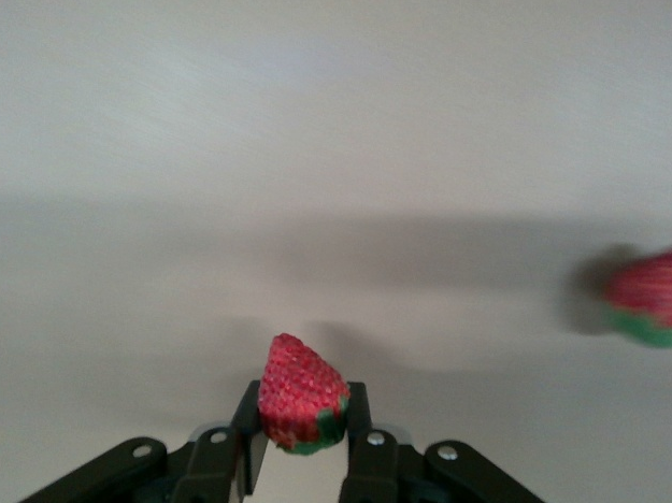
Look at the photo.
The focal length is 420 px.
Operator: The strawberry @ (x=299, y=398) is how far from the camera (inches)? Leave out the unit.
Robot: 5
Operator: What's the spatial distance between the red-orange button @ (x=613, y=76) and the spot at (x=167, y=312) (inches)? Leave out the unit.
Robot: Not in the image.
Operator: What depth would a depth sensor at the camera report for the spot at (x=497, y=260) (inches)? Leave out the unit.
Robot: 7
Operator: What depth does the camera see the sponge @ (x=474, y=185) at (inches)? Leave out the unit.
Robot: No sponge in view.
